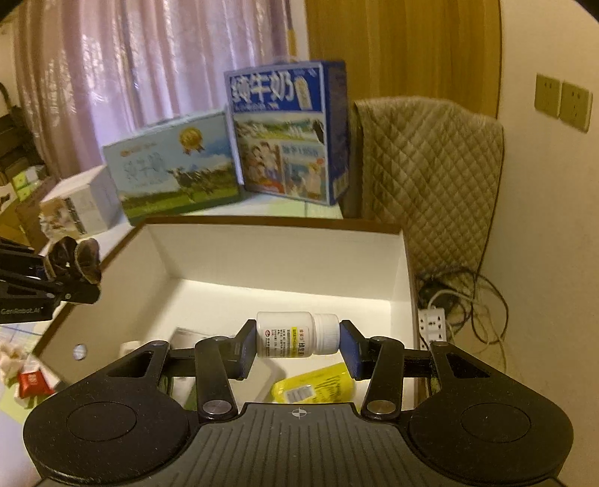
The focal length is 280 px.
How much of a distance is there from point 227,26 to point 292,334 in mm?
1463

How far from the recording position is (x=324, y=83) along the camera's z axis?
0.39 m

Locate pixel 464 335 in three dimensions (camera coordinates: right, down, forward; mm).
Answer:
(436, 201, 628)

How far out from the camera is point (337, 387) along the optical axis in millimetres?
253

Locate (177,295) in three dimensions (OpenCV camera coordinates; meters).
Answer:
(-0.178, 0.054, 0.386)

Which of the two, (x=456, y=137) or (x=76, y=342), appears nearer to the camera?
(x=76, y=342)

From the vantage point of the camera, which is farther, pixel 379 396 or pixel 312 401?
pixel 312 401

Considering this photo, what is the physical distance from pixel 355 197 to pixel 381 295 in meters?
0.35

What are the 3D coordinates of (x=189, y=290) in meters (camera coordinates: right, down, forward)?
(-0.160, 0.047, 0.392)

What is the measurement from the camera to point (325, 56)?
475 mm

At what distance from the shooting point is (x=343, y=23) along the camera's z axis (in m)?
0.42

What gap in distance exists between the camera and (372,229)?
284mm

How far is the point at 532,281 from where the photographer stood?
0.51 m

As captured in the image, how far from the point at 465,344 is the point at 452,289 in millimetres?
177

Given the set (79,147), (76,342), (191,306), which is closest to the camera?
(76,342)

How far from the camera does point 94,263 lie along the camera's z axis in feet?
0.64

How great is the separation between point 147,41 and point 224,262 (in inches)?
55.79

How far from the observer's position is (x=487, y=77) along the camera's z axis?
18.57 inches

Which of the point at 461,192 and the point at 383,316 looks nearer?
the point at 383,316

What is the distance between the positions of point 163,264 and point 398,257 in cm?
33.2

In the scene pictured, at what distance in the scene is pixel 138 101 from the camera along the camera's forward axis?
1.14m

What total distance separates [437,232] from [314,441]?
73.2cm

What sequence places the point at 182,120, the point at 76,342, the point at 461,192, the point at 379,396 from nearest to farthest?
the point at 379,396
the point at 76,342
the point at 182,120
the point at 461,192
